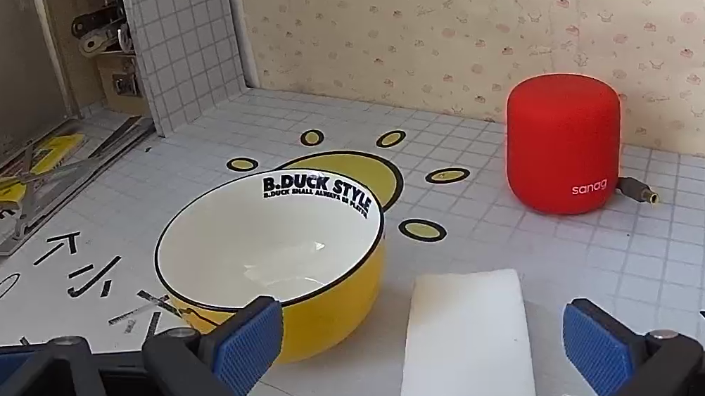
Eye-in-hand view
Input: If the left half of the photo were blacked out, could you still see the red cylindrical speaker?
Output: yes
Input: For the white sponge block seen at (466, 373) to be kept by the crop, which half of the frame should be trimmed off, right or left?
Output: left
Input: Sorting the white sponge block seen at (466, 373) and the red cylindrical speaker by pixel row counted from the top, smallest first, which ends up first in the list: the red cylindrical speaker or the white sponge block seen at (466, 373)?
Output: the red cylindrical speaker
